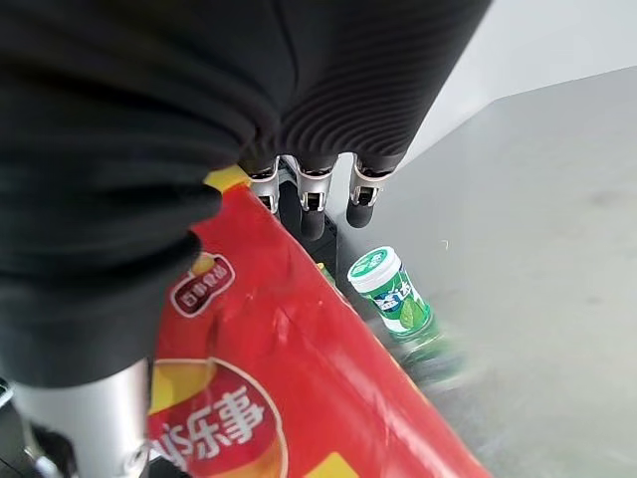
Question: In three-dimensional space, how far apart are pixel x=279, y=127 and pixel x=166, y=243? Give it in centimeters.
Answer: 3.9 cm.

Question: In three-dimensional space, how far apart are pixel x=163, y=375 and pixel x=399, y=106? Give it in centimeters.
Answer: 9.5 cm.

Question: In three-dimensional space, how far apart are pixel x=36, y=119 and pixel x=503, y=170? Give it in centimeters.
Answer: 58.6 cm.

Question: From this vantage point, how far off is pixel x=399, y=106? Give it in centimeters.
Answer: 6.9 cm.

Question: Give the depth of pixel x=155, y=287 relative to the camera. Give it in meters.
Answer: 0.062 m.

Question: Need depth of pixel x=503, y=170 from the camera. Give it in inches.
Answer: 19.5 in.

